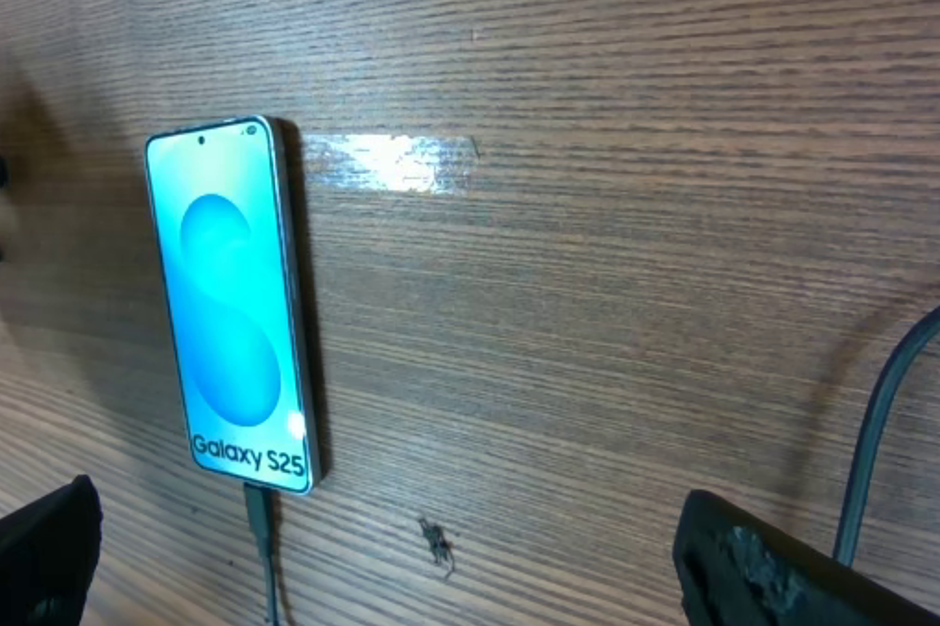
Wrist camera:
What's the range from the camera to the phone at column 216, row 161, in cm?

22.3cm

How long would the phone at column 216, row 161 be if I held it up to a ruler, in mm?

141mm

